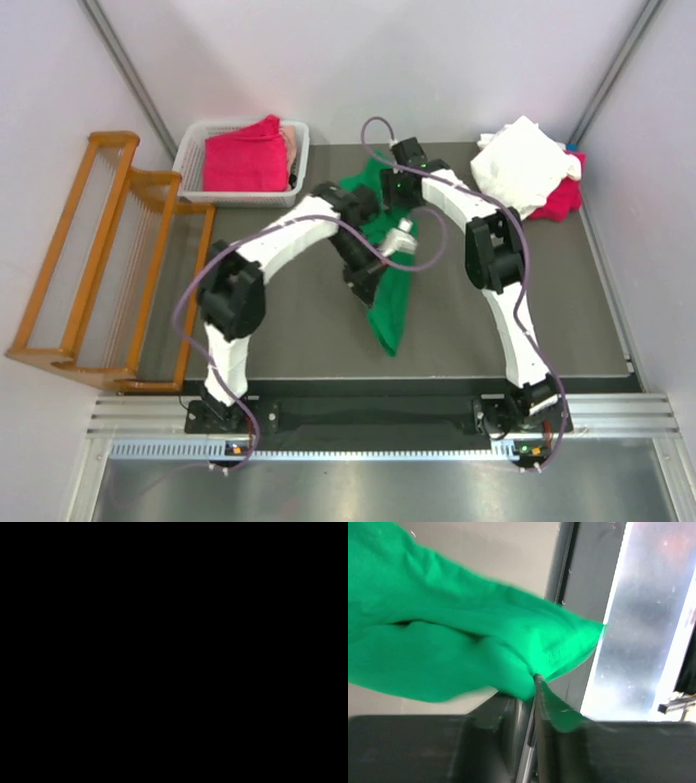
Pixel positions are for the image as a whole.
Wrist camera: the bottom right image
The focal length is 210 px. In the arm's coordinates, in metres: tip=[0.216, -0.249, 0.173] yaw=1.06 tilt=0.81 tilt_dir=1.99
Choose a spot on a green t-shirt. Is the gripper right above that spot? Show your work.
Green t-shirt: at (457, 642)
Going straight down, the gripper lands at: (462, 641)
Offset right in the picture ~ -0.028 m
Offset up in the picture ~ 0.017 m
Picture right, in the arm's axes = (cos(yaw), sin(yaw)) = (cos(1.06), sin(1.06)) = (0.489, 0.872)
Picture up, in the arm's axes = (-sin(yaw), cos(yaw)) = (-0.872, 0.489)
Move = offset right * picture right + offset up * picture up = -0.028 * (0.489, 0.872) + 0.017 * (-0.872, 0.489) = (-0.029, -0.016) m
New position = tip + move = (0.216, -0.249) + (-0.029, -0.016) = (0.187, -0.265) m
Length of the move = sqrt((-0.029)**2 + (-0.016)**2) = 0.033 m
Lined up (within 0.02 m)? 0.033 >= 0.02, so no
